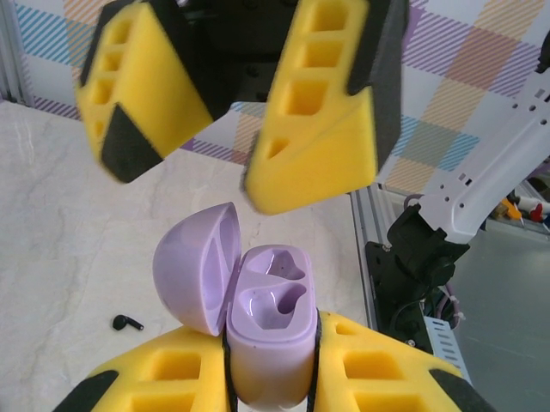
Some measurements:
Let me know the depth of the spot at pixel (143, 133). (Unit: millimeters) Approximately 122 millimeters.
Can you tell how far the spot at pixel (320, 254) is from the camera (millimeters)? Approximately 544 millimeters.
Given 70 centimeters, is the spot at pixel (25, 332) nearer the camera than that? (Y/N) Y.
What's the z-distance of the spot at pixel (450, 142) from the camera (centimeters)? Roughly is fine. Approximately 69 centimeters.
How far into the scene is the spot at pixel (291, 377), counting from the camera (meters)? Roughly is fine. Approximately 0.07 meters.
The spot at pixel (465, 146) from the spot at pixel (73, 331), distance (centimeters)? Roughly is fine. Approximately 75 centimeters.
